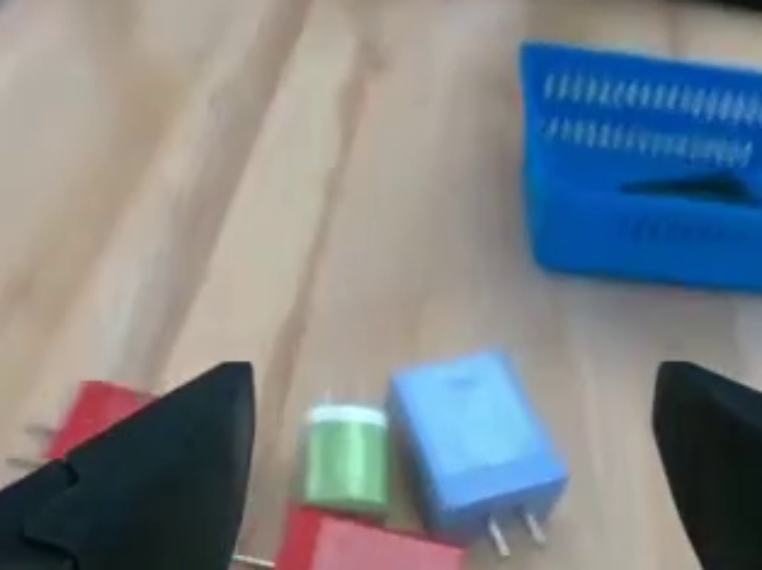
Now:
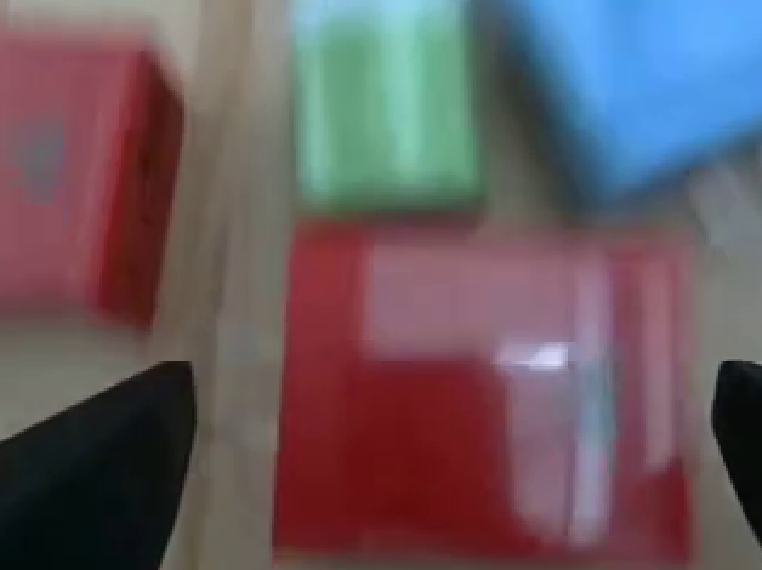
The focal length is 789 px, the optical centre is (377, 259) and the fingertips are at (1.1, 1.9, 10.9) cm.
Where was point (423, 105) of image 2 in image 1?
[364, 462]
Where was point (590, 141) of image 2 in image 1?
[438, 489]
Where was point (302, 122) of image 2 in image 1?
[305, 463]
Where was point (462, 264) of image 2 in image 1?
[369, 534]
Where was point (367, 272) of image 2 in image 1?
[324, 529]
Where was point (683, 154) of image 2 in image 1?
[479, 500]
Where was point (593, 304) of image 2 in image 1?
[426, 563]
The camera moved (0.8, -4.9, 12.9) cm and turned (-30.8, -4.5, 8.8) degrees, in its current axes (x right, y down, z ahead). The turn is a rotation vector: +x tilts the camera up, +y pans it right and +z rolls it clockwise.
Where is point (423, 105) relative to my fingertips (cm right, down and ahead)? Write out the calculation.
Match in image 1: (364, 462)
Lens distortion: small
Corrected for the turn = (364, 462) rotated by (30.8, 4.5, -8.8) degrees = (426, 23)
Parallax in y = 23 - 105 = -82 px
Pixels from centre = 23 - 259 = -236 px
Depth = (focal length × move down - pixels from centre × move ahead) / parallax = (789 × (-4.9) - (-236) × 12.9) / (-82) = (-3866.1 - (-3044.4)) / (-82) = -821.7 / (-82) = 10.0 cm
Right of the camera = (x - centre x) × depth / focal length = (423 - 377) × 10.0 / 789 = 0.6 cm
Down from the camera = (y - centre y) × depth / focal length = (105 - 259) × 10.0 / 789 = -2.0 cm
From the fingertips = (right, down, depth) - fingertips = (0.6, -2.0, 10.0) - (1.1, 1.9, 10.9) = (-0.5, -3.9, -0.9) cm
Between the fingers? no
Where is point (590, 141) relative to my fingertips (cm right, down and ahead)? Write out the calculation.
Match in image 1: (438, 489)
Lens distortion: small
Corrected for the turn = (438, 489) rotated by (30.8, 4.5, -8.8) degrees = (503, 39)
Parallax in y = 39 - 141 = -102 px
Pixels from centre = 39 - 259 = -220 px
Depth = (focal length × move down - pixels from centre × move ahead) / parallax = (789 × (-4.9) - (-220) × 12.9) / (-102) = (-3866.1 - (-2838)) / (-102) = -1028.1 / (-102) = 10.1 cm
Right of the camera = (x - centre x) × depth / focal length = (590 - 377) × 10.1 / 789 = 2.7 cm
Down from the camera = (y - centre y) × depth / focal length = (141 - 259) × 10.1 / 789 = -1.5 cm
From the fingertips = (right, down, depth) - fingertips = (2.7, -1.5, 10.1) - (1.1, 1.9, 10.9) = (1.6, -3.4, -0.8) cm
Between the fingers? no
